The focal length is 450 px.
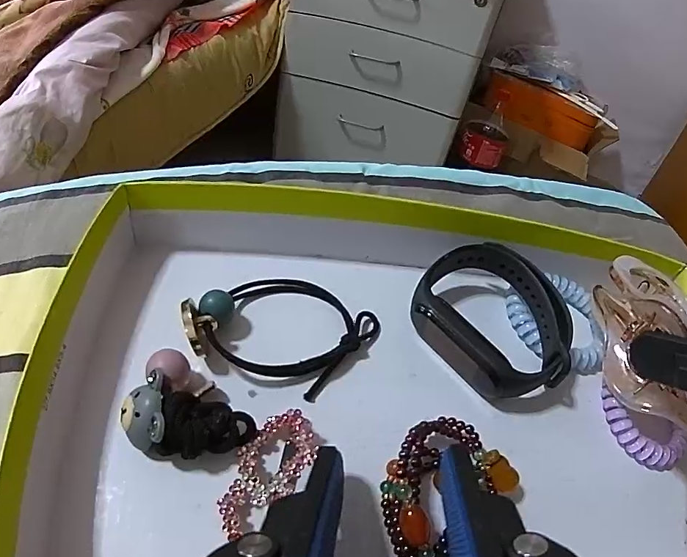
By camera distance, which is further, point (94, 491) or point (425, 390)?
point (425, 390)

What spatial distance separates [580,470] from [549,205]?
0.171 meters

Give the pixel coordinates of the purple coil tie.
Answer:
(646, 440)

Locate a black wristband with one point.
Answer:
(485,330)

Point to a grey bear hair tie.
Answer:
(177, 418)

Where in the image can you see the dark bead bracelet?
(426,499)

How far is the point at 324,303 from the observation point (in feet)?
0.577

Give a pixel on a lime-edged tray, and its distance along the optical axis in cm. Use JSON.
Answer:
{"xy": [30, 396], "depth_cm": 10.4}

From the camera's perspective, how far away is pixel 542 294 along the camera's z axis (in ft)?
0.543

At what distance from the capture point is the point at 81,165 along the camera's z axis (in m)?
0.506

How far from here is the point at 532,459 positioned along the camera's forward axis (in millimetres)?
141

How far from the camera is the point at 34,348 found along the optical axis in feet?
0.360

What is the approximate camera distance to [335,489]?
9.8cm

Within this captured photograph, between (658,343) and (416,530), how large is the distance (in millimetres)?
101

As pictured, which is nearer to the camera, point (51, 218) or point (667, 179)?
point (51, 218)

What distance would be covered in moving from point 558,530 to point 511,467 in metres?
0.032

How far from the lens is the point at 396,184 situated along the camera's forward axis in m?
0.240

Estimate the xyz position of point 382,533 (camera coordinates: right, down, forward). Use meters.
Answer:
(0.010, 0.075, 0.118)

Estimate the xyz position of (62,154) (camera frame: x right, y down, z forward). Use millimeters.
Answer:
(-320, -151, 429)

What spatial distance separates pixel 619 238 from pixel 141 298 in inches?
10.74

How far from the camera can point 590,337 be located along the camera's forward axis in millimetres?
187

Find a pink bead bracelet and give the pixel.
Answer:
[265, 470]

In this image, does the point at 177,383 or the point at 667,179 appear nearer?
the point at 177,383
